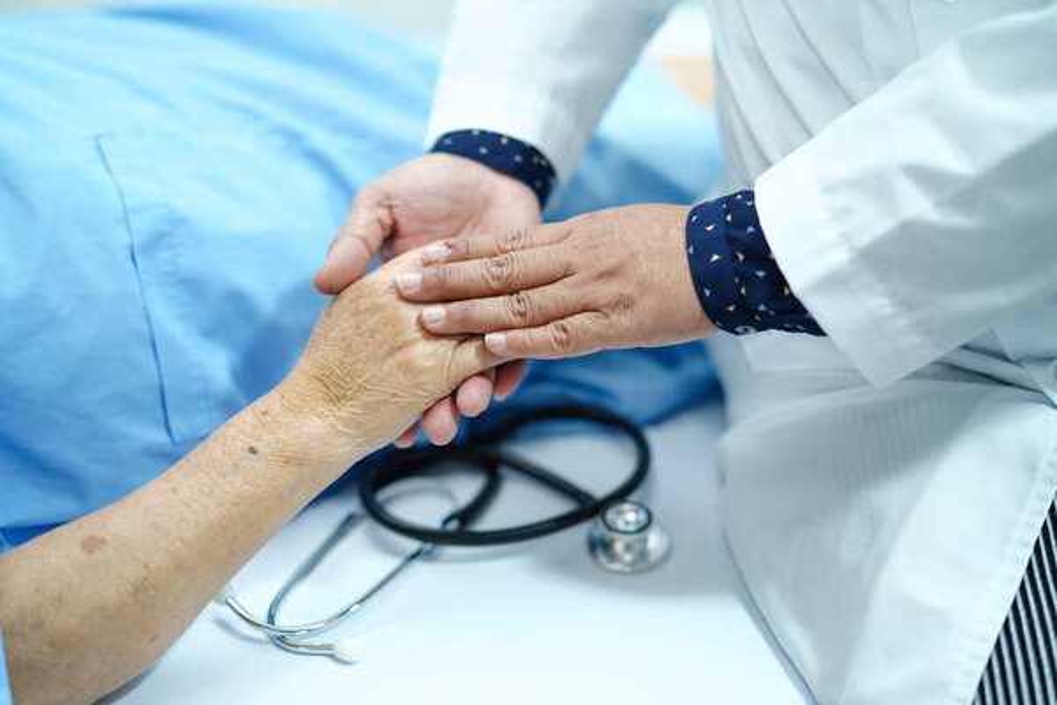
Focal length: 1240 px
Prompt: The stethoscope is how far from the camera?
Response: 746 millimeters.

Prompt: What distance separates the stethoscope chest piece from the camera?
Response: 738 millimeters.

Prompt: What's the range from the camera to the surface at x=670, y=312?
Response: 662 millimeters.

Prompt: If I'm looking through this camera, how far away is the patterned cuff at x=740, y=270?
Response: 646 millimeters.

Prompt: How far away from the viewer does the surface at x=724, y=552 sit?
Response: 766 millimeters.

